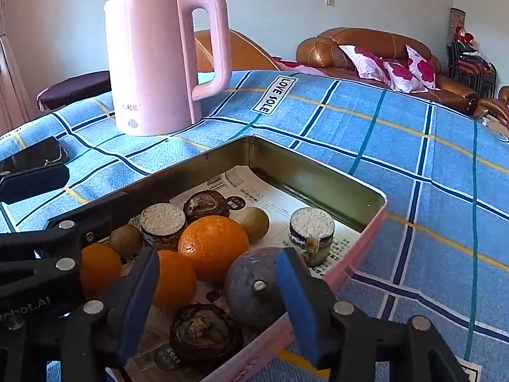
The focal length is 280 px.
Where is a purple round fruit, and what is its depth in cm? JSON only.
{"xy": [254, 297], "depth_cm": 12.7}
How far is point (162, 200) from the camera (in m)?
0.23
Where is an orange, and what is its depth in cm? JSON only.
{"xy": [213, 240], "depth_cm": 16.8}
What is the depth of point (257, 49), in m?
1.12
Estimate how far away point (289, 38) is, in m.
2.25
